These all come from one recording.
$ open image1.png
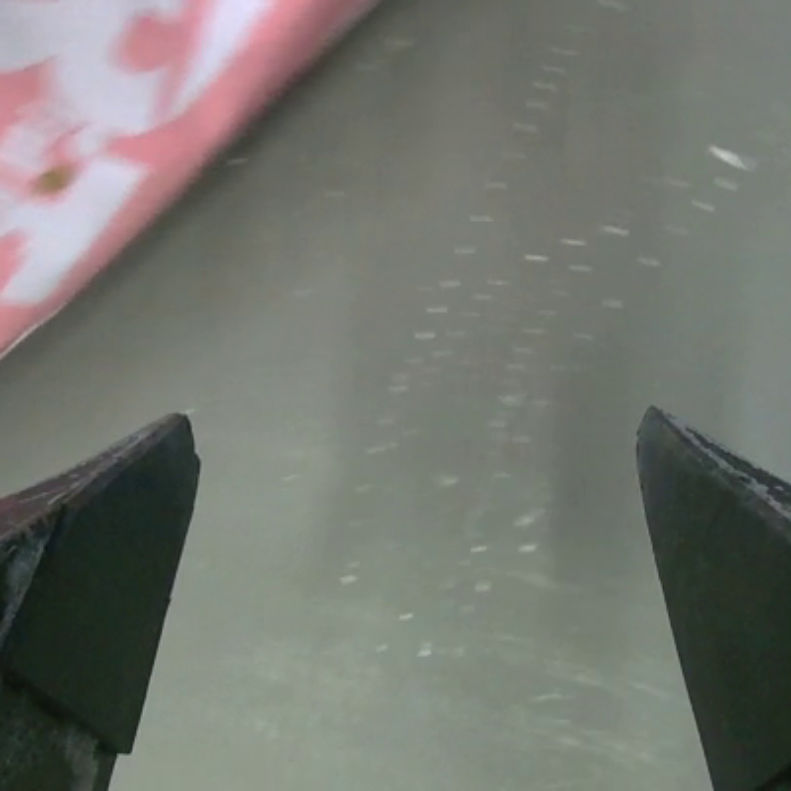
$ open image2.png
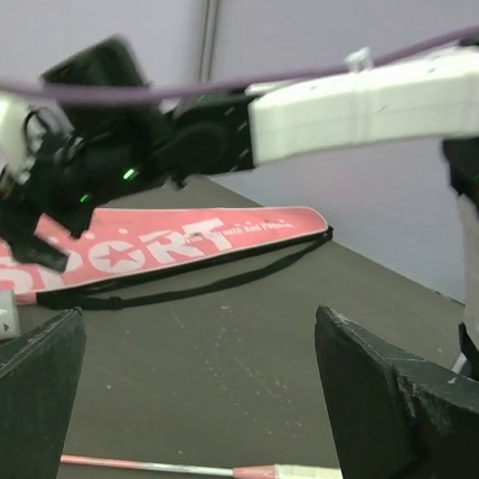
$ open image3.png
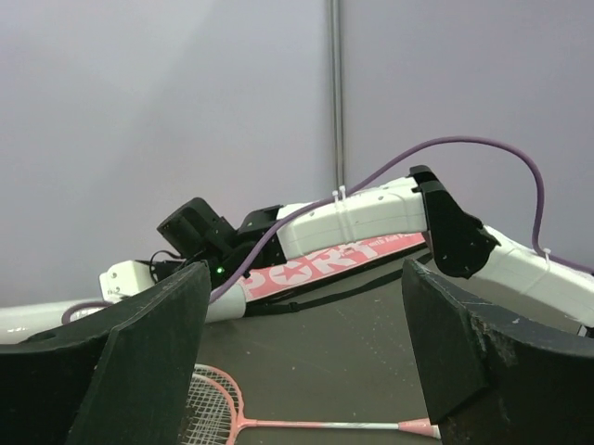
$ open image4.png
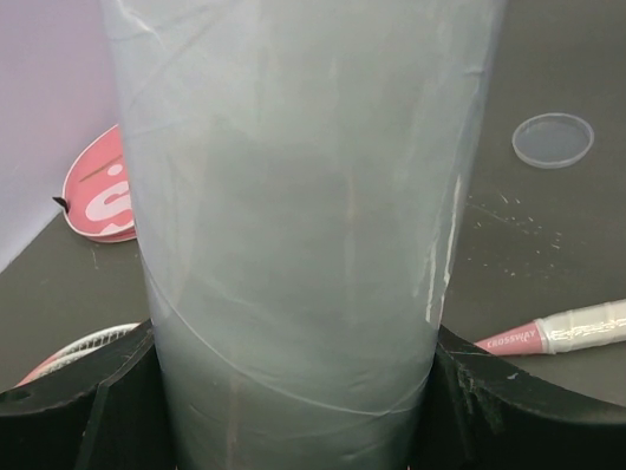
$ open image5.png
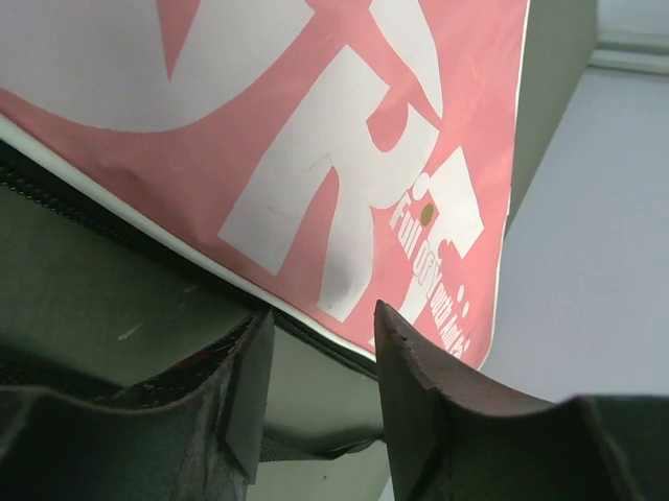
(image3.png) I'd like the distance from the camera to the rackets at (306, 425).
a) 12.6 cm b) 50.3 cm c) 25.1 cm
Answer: b
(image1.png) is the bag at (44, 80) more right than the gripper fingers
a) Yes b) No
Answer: b
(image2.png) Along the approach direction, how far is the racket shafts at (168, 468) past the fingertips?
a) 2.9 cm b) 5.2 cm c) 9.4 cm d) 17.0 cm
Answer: b
